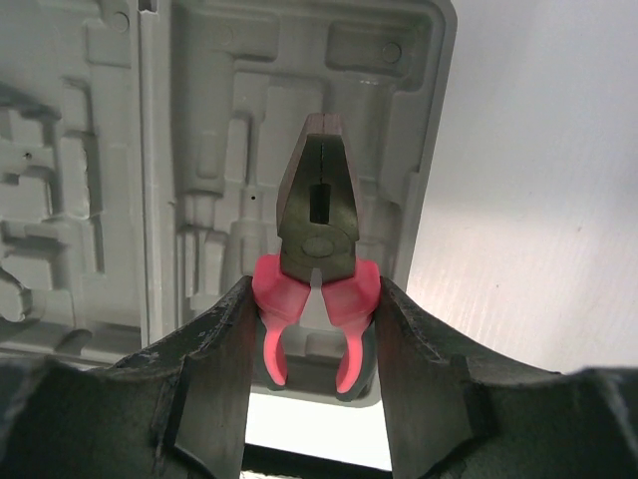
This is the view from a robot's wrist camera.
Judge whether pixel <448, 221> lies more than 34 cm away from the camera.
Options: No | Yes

No

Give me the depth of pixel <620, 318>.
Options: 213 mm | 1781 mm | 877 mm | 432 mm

213 mm

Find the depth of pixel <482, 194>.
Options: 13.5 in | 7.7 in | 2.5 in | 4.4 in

7.7 in

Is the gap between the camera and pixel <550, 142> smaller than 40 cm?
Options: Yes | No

Yes

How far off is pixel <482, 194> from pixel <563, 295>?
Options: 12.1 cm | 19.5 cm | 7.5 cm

7.5 cm

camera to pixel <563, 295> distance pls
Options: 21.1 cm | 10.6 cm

21.1 cm

